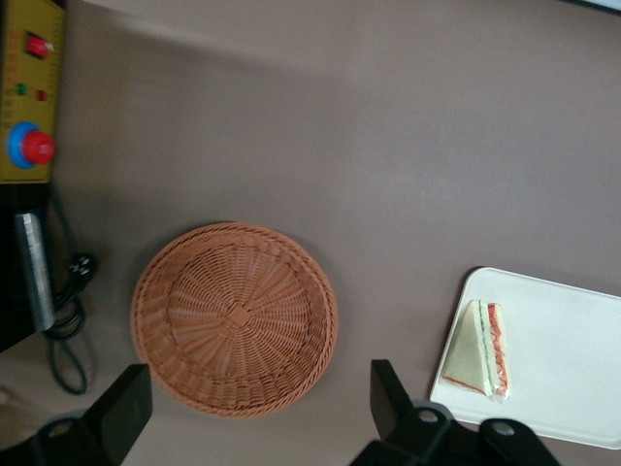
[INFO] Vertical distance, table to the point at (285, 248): 0.048 m.
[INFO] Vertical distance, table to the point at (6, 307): 0.077 m.
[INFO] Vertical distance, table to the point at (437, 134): 0.000 m.
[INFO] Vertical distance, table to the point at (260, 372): 0.019 m.
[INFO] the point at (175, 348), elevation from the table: 0.016 m.
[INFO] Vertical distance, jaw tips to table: 0.415 m.
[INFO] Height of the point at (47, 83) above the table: 0.042 m.
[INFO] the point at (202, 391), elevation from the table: 0.033 m.
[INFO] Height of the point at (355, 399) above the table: 0.000 m.
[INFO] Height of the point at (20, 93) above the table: 0.084 m.
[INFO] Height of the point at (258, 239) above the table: 0.037 m.
